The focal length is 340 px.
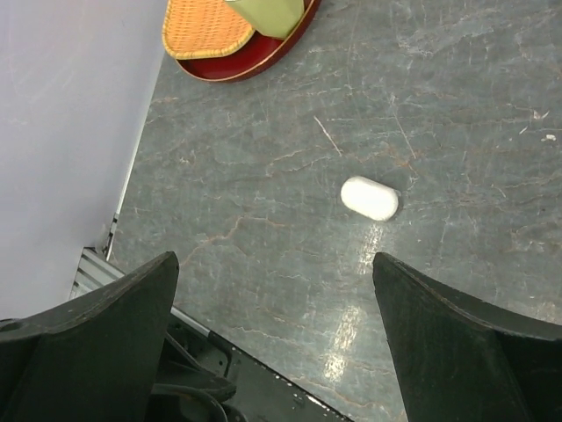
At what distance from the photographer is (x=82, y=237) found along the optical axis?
682 millimetres

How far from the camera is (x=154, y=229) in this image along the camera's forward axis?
592mm

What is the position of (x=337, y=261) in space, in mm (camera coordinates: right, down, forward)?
(71, 61, 418)

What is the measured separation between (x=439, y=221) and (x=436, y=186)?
0.037 m

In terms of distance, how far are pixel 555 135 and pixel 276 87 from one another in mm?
334

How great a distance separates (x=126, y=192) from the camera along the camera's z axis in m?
0.639

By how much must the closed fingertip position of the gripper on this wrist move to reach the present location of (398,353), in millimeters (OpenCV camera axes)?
(43, 28, -32)

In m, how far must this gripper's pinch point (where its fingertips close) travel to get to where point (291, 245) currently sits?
0.305

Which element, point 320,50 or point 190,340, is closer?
point 320,50

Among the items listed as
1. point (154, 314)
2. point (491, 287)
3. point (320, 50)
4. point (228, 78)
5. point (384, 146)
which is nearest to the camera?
point (154, 314)

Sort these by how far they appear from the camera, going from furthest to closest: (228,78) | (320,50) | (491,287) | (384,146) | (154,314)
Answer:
1. (228,78)
2. (320,50)
3. (384,146)
4. (491,287)
5. (154,314)

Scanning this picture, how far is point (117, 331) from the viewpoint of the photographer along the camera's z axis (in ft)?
0.304

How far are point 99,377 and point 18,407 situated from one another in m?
0.023

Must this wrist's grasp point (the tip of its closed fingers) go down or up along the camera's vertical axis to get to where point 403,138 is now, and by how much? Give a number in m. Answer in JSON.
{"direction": "up", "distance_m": 0.105}

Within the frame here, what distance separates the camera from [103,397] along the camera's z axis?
8.6 centimetres

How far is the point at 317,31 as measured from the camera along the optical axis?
0.468 m

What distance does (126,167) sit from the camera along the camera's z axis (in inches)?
27.48

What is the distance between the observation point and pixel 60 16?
54.5 centimetres

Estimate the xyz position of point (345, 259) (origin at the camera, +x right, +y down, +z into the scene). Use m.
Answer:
(0.080, 0.058, 0.414)

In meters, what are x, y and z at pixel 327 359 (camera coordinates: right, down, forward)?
(0.058, 0.177, 0.411)

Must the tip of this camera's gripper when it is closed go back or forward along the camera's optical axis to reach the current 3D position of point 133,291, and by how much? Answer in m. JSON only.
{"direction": "back", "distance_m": 0.046}

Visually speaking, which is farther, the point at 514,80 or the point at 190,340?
the point at 190,340

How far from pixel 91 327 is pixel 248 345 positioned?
0.418 meters

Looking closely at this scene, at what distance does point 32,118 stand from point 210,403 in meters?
0.607

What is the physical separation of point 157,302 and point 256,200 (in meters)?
0.368

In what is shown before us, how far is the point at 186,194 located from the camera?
0.561m

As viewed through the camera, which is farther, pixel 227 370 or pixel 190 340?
pixel 190 340
